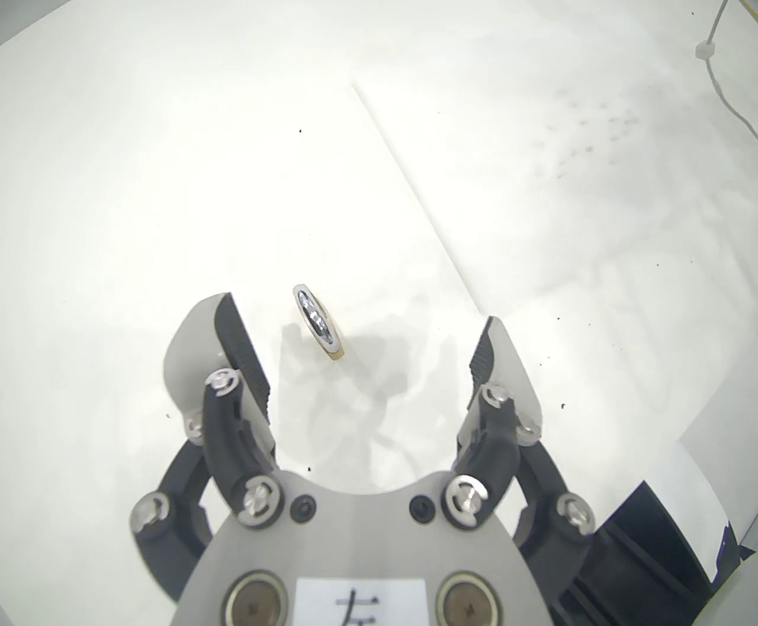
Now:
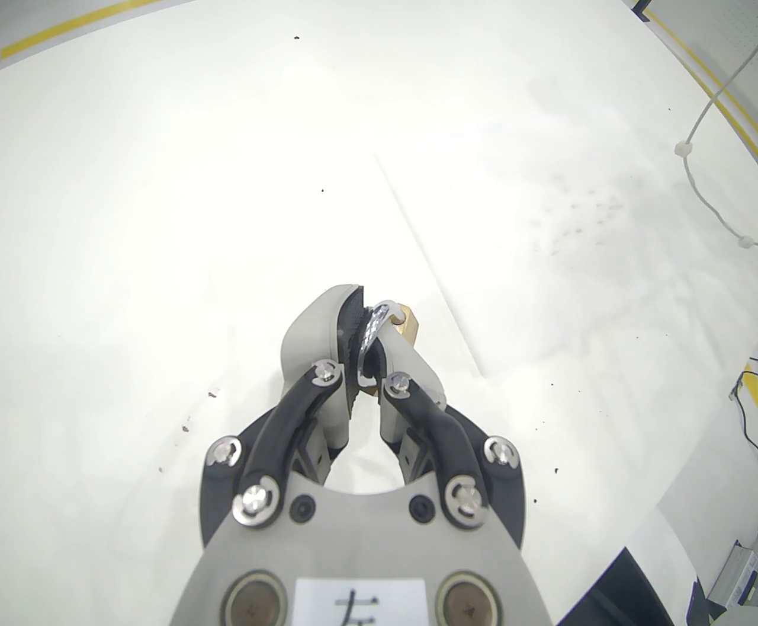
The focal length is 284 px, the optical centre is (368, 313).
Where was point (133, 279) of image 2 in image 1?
[124, 242]
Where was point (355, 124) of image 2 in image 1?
[330, 55]
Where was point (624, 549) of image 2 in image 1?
[642, 483]
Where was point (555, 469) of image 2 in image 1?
[562, 405]
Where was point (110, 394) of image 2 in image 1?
[117, 351]
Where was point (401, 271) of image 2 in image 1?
[388, 209]
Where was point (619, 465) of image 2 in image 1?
[634, 400]
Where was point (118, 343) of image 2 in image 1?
[118, 304]
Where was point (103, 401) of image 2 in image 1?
[112, 358]
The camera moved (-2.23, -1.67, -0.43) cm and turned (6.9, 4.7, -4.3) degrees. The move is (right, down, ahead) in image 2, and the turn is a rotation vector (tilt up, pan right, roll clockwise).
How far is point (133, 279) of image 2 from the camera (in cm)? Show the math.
Same point in image 1: (124, 242)
Lens distortion: too large to triangulate
Depth by eye ≈ 17.8 cm
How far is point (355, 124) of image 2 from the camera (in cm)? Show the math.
Same point in image 1: (330, 55)
Lens distortion: too large to triangulate
Depth by eye ≈ 23.2 cm
